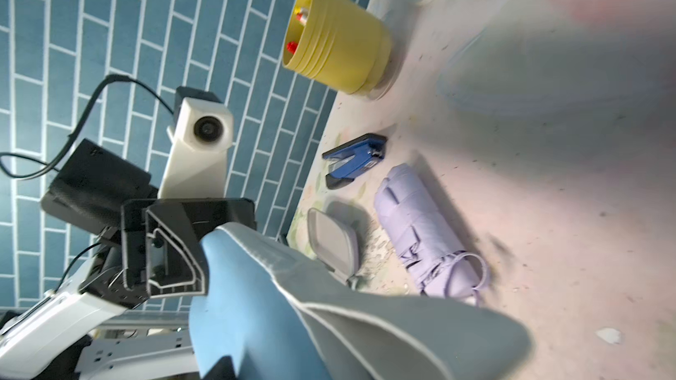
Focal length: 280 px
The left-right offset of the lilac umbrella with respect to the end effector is 10 cm to the right.
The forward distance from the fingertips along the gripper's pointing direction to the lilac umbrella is 19 cm.
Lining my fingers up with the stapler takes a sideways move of 3 cm to the right.
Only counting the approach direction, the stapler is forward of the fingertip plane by 37 cm.
